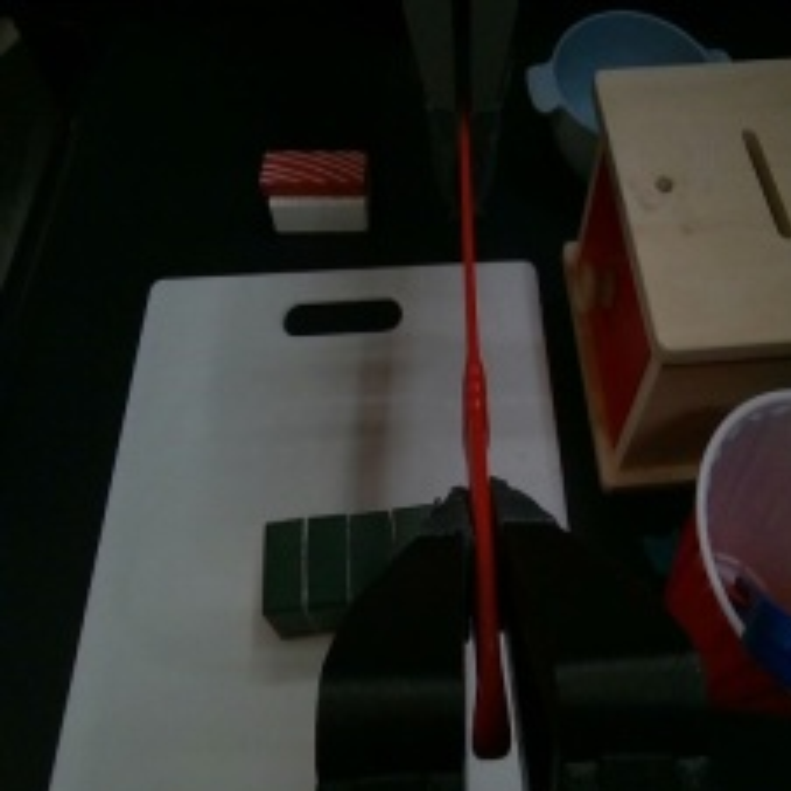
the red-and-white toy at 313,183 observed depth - 37.5 centimeters
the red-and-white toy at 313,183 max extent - 7.1 centimeters
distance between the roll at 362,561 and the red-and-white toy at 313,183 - 21.2 centimeters
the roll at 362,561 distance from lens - 27.3 centimeters
